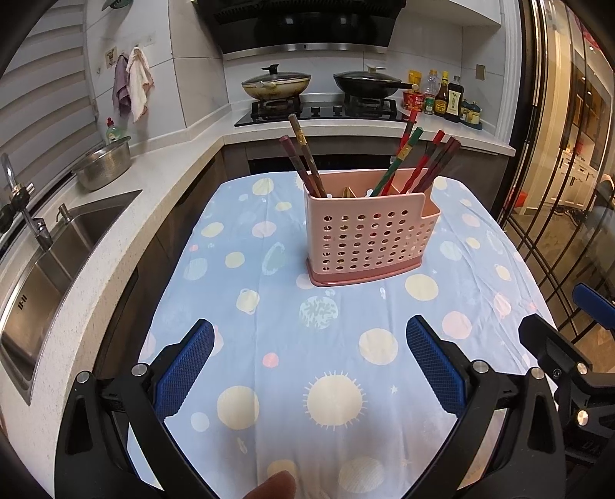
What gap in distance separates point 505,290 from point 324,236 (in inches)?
13.33

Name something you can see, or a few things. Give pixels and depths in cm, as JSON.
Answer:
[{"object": "table", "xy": [269, 269], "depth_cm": 36.3}, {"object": "pink perforated utensil holder", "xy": [371, 240], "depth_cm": 28.9}]

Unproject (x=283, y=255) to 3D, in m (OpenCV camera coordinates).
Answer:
(-0.040, 0.010, 0.385)

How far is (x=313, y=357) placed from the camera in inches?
10.30

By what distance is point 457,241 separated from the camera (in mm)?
394

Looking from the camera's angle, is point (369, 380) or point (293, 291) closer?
point (369, 380)

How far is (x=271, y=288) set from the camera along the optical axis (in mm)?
337

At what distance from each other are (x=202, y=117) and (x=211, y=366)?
1.017 m

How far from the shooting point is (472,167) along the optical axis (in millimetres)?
847

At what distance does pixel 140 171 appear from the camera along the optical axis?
2.009 ft

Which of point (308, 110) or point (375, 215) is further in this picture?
point (308, 110)

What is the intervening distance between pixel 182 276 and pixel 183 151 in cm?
55.0

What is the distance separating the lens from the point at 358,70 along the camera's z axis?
103.9 centimetres

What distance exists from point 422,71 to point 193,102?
1274 millimetres

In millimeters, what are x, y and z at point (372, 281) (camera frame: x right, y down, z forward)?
(95, 49, 341)

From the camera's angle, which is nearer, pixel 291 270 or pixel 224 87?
pixel 291 270

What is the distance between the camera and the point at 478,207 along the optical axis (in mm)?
481

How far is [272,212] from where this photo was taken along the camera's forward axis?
0.469 m
